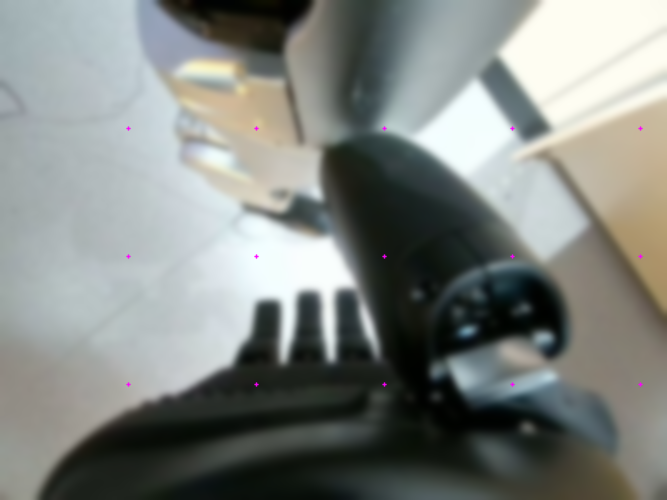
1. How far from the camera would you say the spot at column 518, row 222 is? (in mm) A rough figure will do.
830
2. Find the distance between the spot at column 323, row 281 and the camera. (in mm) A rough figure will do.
789
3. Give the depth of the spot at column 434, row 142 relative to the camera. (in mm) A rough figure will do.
804
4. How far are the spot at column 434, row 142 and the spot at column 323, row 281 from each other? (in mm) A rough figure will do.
447
